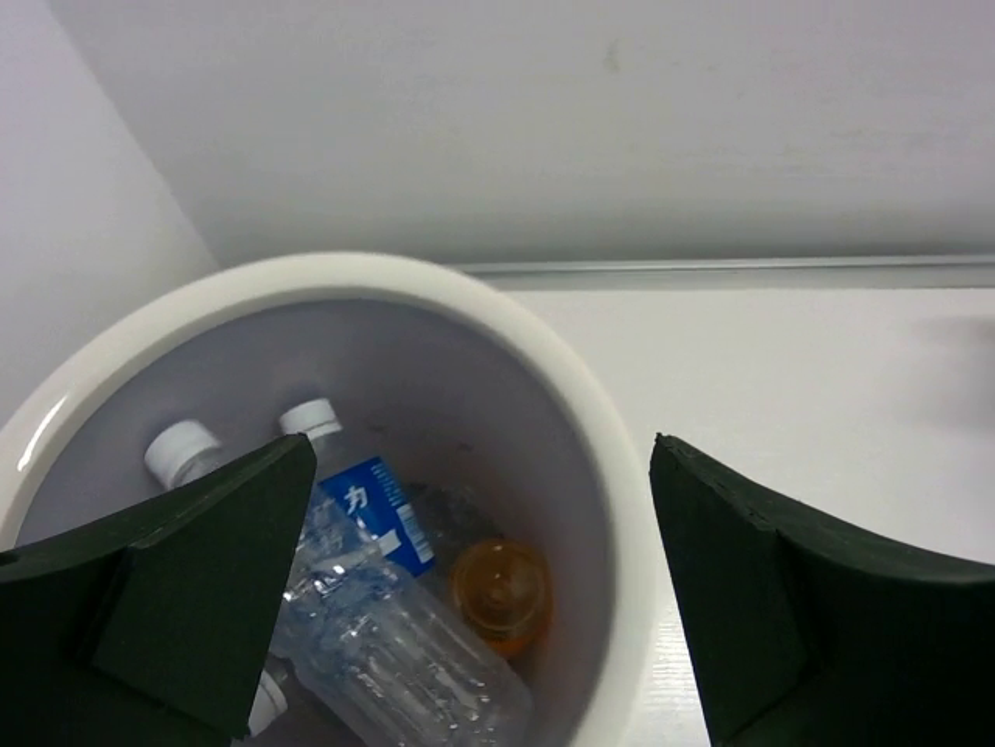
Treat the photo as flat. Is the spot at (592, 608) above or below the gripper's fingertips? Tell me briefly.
In the photo, the spot at (592, 608) is below the gripper's fingertips.
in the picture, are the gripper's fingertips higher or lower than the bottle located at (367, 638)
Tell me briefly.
The gripper's fingertips are higher in the picture.
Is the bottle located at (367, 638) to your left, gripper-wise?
Yes
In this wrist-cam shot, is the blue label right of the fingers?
No
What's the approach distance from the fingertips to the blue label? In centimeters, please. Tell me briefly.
7.6 centimeters ahead.
